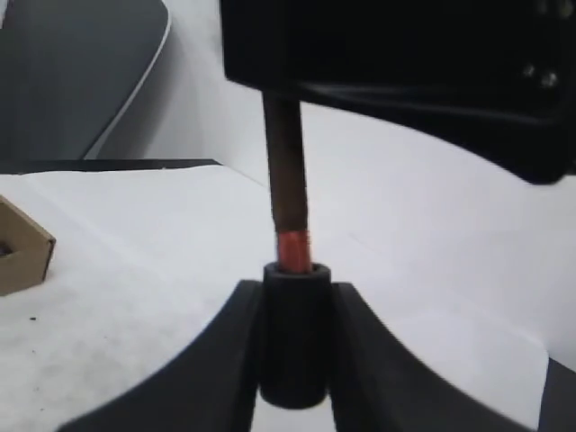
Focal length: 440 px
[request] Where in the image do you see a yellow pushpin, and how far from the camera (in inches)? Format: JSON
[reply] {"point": null, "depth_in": null}
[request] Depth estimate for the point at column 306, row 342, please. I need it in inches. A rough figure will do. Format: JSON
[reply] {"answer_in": 4}
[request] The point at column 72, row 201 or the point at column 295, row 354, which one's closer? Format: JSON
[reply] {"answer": "point at column 295, row 354"}
